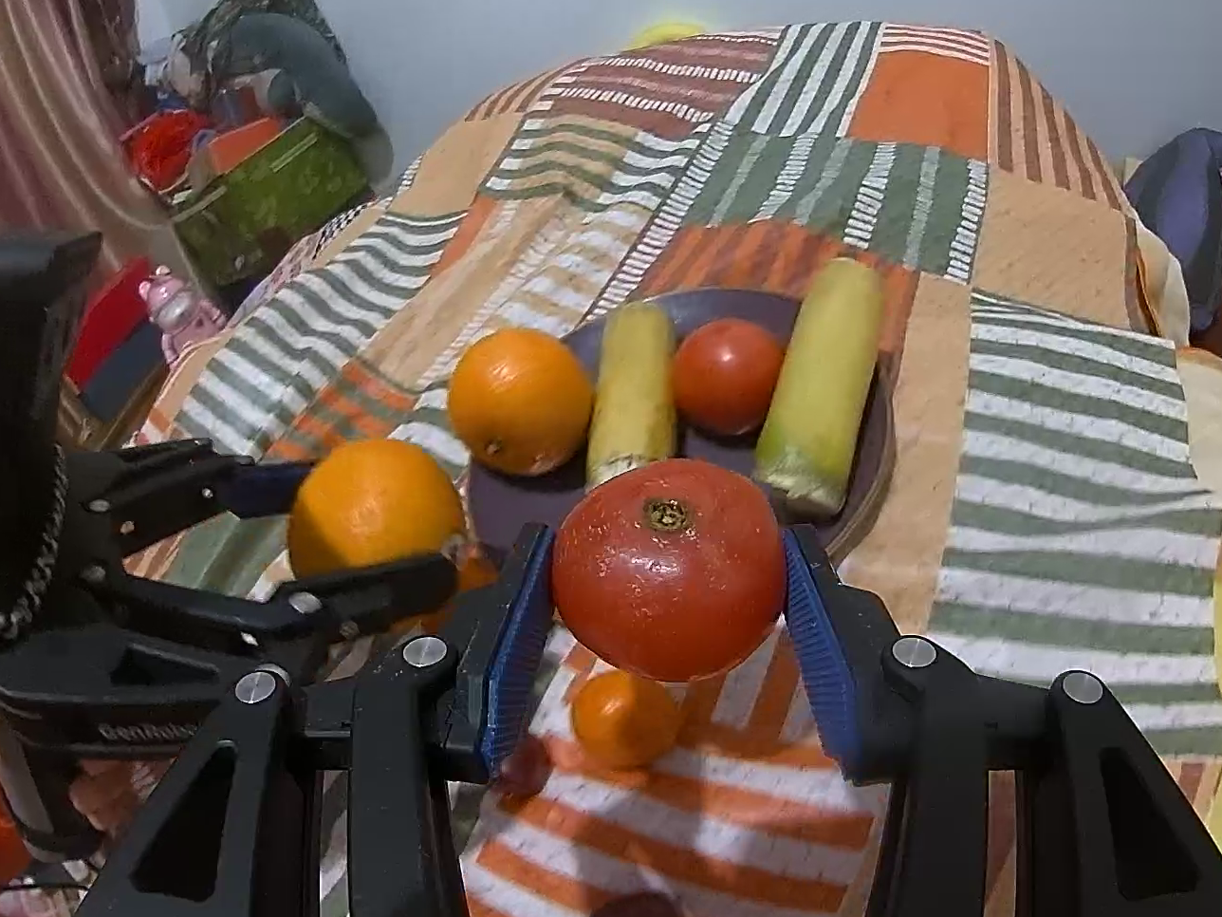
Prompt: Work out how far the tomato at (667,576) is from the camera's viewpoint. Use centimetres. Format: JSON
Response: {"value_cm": 9.6}

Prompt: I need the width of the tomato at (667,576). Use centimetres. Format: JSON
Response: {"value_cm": 4.3}

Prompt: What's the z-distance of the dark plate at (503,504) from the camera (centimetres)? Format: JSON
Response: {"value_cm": 25.6}

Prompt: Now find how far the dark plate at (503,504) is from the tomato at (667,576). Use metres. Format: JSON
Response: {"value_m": 0.177}

